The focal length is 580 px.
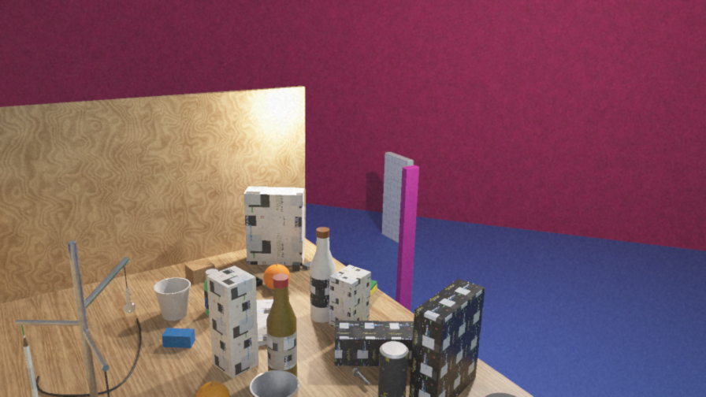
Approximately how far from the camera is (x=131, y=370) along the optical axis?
3.973 ft

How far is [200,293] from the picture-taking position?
1539mm

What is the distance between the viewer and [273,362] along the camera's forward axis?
3.812 ft

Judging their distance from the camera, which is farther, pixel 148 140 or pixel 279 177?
pixel 279 177

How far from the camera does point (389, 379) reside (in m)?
1.071

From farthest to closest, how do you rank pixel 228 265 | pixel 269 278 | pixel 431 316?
pixel 228 265 > pixel 269 278 > pixel 431 316

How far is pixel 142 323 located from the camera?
139.3 centimetres

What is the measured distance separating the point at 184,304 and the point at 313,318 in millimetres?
311

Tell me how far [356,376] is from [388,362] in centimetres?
17.8

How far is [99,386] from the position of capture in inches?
45.95

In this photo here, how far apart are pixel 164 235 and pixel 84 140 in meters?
0.342

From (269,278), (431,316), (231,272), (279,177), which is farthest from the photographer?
(279,177)

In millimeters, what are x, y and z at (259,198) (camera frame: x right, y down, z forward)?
(-263, 1, 1642)

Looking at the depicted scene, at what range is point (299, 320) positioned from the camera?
4.664 ft

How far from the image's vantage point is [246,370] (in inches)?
48.09

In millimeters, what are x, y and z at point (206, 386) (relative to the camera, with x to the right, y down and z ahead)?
(-271, 349, 1084)

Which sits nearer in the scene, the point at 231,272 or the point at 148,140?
the point at 231,272

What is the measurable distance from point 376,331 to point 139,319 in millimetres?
587

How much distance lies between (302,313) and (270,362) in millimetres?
292

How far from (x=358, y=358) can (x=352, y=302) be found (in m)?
0.146

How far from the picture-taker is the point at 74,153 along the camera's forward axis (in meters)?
1.463

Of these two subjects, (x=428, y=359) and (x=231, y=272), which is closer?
(x=428, y=359)

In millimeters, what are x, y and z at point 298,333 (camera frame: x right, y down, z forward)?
(-128, 316, 1365)
